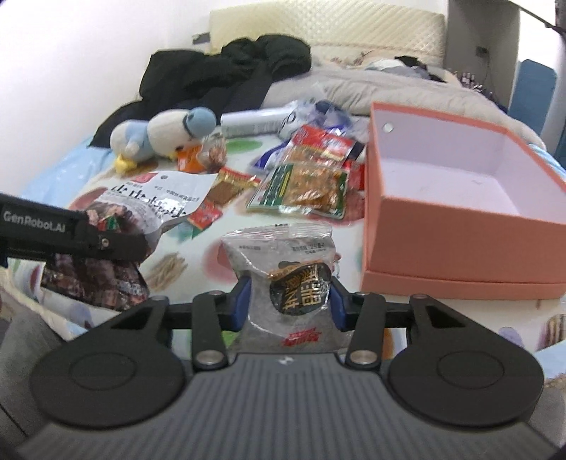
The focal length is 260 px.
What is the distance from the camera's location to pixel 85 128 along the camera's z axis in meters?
1.130

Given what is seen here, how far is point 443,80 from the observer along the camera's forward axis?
3.733ft

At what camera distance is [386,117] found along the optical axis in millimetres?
449

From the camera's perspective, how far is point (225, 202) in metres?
0.405

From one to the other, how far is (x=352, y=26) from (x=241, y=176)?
5.653 ft

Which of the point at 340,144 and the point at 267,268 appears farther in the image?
the point at 340,144

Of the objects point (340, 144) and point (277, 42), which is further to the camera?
point (277, 42)

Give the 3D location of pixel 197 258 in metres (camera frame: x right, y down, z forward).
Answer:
(-0.111, 0.049, 0.312)

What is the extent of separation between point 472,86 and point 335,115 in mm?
1850

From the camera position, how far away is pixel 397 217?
0.198 meters

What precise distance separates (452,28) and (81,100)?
8.288 feet

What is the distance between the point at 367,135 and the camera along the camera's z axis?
17.41 inches

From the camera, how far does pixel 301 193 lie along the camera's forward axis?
381 millimetres

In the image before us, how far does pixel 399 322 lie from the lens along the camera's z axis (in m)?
0.083

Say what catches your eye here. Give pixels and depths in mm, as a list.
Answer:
- open orange box (460, 212): 176 mm
- white tube (255, 120): 584 mm
- grey snack pouch (283, 262): 141 mm

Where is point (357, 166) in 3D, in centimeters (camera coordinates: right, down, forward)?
(12.1, -9.1, 43.7)

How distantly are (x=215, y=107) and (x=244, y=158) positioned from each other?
260 mm

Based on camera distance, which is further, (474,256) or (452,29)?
(452,29)
